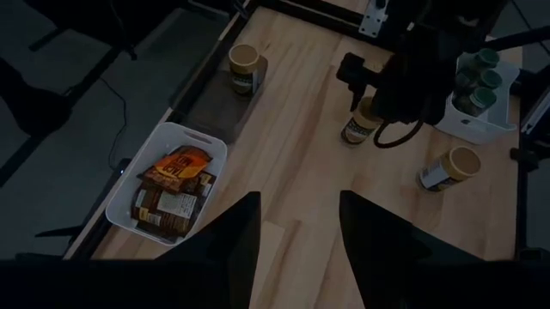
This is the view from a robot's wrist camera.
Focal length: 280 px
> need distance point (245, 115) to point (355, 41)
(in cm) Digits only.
37.9
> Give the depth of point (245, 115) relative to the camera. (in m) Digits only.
0.603
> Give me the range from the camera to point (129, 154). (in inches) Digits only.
56.3
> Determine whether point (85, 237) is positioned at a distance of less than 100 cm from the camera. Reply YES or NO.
YES
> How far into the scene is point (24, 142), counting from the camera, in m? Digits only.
1.420
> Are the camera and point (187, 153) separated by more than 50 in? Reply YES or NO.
NO
